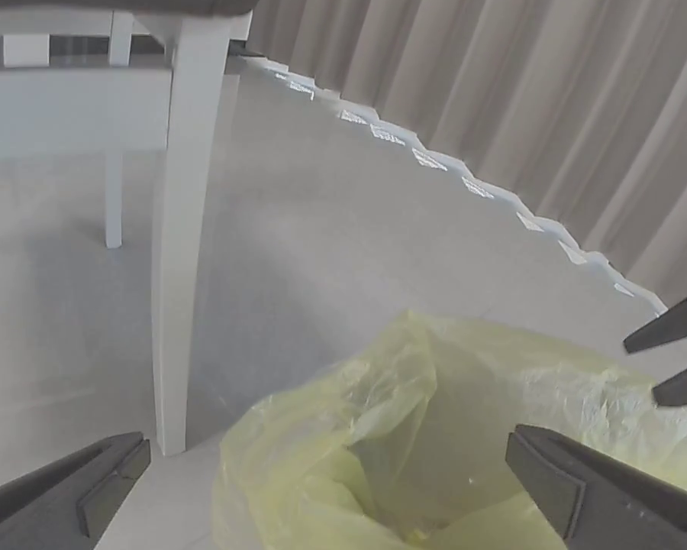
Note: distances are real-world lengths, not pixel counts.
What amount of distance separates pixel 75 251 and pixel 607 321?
1169 millimetres

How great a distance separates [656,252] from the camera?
1001 mm

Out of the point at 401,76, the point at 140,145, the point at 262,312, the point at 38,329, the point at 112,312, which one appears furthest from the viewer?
the point at 401,76

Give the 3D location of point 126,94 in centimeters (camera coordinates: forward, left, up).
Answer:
(15.6, 10.0, 8.3)

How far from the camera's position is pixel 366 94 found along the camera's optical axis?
1554 mm

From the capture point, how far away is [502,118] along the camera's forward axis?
3.928ft

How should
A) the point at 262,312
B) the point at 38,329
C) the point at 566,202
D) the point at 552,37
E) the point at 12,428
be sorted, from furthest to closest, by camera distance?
the point at 566,202 > the point at 552,37 > the point at 262,312 > the point at 38,329 > the point at 12,428

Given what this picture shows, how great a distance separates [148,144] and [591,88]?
4.195 ft

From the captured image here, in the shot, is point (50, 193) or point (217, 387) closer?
point (217, 387)

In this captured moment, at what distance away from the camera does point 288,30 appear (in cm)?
169.0

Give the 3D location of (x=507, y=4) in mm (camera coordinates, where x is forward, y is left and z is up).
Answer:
(1066, -548, 864)

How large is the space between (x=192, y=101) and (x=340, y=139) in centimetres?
119.7

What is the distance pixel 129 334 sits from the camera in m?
0.49

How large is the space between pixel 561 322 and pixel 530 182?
1.985 feet

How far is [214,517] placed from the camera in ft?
1.18

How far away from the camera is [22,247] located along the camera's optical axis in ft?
1.73

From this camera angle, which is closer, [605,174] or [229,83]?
[605,174]

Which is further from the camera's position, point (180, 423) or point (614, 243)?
point (614, 243)

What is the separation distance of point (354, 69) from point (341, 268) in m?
1.11

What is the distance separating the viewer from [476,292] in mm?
832

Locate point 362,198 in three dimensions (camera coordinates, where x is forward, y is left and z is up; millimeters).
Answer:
(1008, -49, 195)

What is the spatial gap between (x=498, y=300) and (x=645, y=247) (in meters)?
0.60

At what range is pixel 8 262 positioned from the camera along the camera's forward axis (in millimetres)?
498
